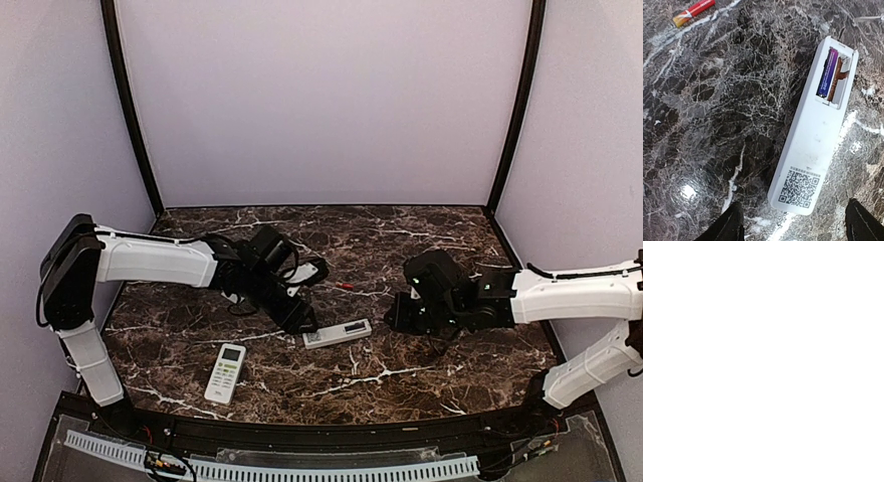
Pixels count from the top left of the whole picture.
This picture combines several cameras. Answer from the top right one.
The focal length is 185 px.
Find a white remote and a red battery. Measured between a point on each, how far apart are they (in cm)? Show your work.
White remote: pixel (811, 138), depth ≈ 13.5 cm
Red battery: pixel (695, 10), depth ≈ 13.5 cm
Gap across the image ≈ 15.1 cm
Depth gap = 13.5 - 13.5 = 0.0 cm
Total distance = √(gap across the image² + depth gap²) = √(15.1² + 0.0²) = 15.1 cm
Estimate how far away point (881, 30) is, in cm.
19.5
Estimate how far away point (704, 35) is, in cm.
14.3
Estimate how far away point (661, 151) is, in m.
0.125
